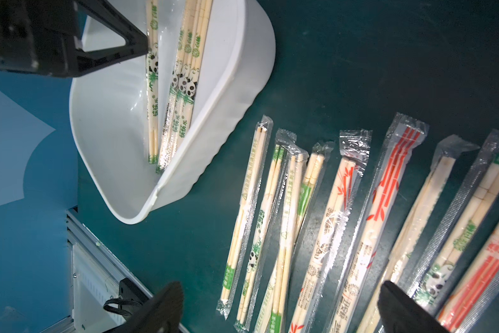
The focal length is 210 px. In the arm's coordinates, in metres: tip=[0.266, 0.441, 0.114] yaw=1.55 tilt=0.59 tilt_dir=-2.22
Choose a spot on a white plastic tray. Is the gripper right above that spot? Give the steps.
White plastic tray: pixel (108, 98)
Where the gripper would land: (332, 228)
Gap right in the image ≈ -0.257 m
Gap up in the image ≈ 0.115 m
Image right, in the arm's axes = (cos(yaw), sin(yaw)) = (cos(1.55), sin(1.55)) = (0.021, 1.000)
Image up, in the arm's axes = (-sin(yaw), cos(yaw)) = (-1.000, 0.021)
Move = gap right × image right + gap up × image up = -0.257 × (0.021, 1.000) + 0.115 × (-1.000, 0.021) = (-0.120, -0.255) m
Target = tip + move = (0.266, 0.441) + (-0.120, -0.255) = (0.146, 0.186) m
Length of the move = √((-0.120)² + (-0.255)²) = 0.282 m
Lined up (within 0.02 m)? 0.282 ≥ 0.02, so no
